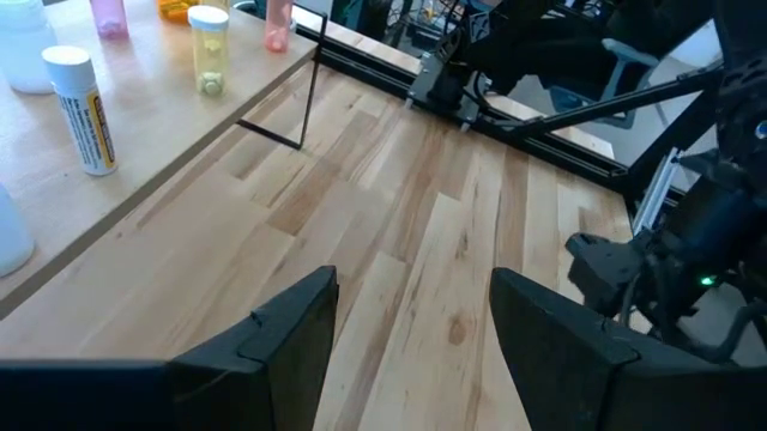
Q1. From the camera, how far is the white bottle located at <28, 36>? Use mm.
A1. 244 mm.

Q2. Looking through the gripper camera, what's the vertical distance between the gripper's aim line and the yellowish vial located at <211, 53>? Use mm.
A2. Up by 74 mm.

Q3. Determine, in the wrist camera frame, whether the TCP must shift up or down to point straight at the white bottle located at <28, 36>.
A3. Up.

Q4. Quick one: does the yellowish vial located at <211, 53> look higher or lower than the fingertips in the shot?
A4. Higher.

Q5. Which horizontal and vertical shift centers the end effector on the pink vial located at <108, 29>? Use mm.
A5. Left by 245 mm and up by 95 mm.

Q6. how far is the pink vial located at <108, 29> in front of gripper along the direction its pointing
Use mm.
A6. 261 mm.

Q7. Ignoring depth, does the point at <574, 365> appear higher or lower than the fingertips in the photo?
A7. Lower.

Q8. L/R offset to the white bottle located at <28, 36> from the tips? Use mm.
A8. Left by 238 mm.

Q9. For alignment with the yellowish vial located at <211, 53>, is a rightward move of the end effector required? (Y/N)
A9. N.

